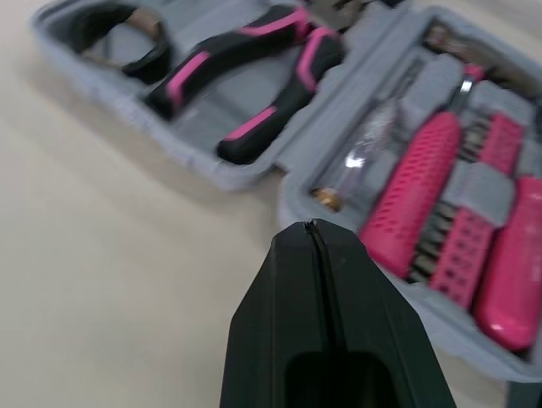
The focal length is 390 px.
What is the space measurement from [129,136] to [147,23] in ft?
0.196

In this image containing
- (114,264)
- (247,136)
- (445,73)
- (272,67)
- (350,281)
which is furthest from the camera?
(445,73)

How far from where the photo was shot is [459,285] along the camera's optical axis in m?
0.156

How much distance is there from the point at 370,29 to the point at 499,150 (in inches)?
3.89

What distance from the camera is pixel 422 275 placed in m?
0.159

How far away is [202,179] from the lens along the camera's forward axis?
0.546 ft

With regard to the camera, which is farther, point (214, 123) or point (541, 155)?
point (541, 155)

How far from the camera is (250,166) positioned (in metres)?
0.160

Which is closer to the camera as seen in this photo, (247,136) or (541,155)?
(247,136)

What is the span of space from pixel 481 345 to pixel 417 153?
88 mm

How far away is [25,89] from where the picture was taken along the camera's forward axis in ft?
0.551

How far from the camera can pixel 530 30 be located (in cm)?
30.3

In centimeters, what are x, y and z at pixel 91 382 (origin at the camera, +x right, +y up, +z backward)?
(-5.7, -5.6, -12.4)

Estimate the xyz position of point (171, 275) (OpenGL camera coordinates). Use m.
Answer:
(-0.037, -0.026, -0.146)

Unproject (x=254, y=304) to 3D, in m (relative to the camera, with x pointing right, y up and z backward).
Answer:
(-0.003, -0.017, -0.068)

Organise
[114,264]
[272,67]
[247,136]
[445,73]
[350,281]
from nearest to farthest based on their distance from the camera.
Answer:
[350,281]
[114,264]
[247,136]
[272,67]
[445,73]

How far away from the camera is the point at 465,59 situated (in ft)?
0.774

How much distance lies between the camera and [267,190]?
171 millimetres

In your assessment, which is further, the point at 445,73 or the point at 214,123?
the point at 445,73

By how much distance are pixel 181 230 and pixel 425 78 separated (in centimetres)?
15.9

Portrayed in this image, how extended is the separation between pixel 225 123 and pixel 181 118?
19mm

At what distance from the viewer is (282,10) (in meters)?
0.207

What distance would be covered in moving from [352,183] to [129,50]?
11.7 centimetres
